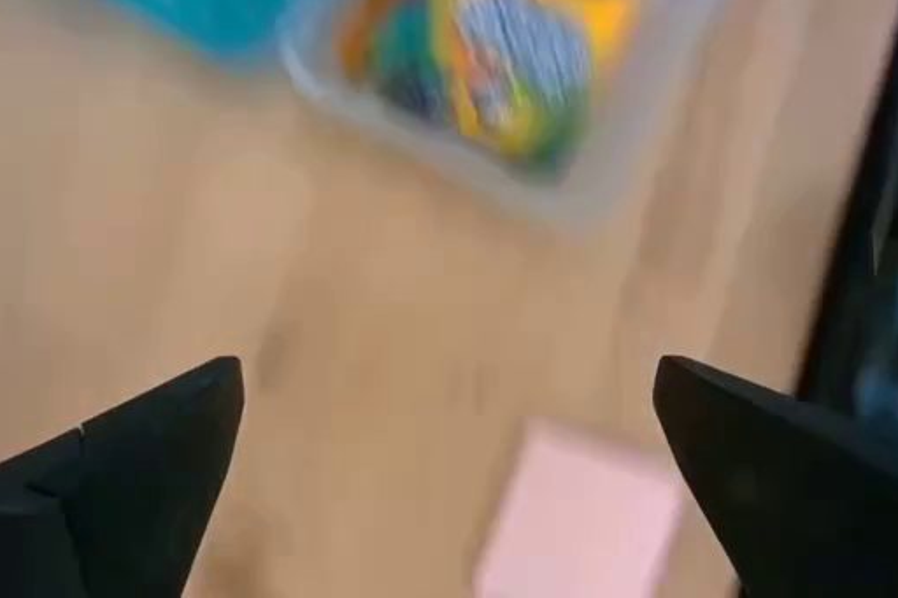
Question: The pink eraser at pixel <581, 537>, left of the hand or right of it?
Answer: right

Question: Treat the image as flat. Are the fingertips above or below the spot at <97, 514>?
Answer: above

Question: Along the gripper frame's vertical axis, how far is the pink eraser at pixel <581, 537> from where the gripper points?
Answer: down: 0.113 m

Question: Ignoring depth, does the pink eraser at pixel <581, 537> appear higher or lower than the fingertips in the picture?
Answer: lower

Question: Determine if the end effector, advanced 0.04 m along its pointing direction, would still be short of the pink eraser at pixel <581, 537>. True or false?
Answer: true

